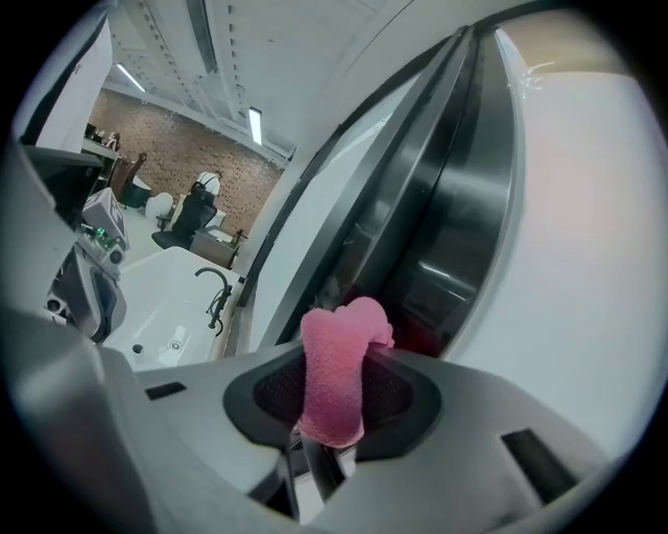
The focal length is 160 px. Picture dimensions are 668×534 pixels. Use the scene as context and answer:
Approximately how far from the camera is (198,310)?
1.143 meters

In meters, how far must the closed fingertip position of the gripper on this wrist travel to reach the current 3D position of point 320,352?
0.022

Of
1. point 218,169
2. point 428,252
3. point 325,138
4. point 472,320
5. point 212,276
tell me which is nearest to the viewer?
point 472,320

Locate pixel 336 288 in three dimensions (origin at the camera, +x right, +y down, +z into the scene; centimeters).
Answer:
(0.2, 2.4, 14.1)

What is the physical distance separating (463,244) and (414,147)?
0.108 m

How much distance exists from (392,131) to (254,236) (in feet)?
8.443

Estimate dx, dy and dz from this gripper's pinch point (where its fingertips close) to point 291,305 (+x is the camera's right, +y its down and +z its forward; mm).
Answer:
(-41, -5, 65)

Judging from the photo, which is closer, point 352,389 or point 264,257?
point 352,389

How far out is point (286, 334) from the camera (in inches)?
6.55

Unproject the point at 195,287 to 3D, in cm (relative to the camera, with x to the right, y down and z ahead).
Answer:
(-129.2, 23.6, 118.3)

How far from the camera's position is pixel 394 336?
123 millimetres

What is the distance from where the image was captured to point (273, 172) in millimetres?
3134

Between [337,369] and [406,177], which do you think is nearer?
[337,369]

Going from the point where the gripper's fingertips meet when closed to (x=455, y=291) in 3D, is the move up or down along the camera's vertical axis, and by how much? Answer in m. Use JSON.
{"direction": "up", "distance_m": 0.033}

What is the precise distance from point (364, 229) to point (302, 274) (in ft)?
0.292

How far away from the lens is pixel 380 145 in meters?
0.165

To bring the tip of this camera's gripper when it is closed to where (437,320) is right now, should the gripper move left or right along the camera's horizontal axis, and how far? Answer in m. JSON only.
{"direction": "right", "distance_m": 0.076}

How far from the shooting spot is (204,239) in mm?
1323

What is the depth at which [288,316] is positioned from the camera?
0.166 meters

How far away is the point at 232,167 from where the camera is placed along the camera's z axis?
109.33 inches

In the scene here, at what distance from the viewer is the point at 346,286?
0.132 m

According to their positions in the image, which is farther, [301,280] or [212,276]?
[212,276]

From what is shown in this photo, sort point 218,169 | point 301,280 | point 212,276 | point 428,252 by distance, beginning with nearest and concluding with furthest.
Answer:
point 428,252 < point 301,280 < point 212,276 < point 218,169

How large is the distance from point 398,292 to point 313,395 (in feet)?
0.323

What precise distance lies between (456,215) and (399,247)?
55mm

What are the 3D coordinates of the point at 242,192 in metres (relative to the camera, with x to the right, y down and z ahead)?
(-2.022, -1.532, 3.028)

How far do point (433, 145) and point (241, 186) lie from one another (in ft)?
12.757
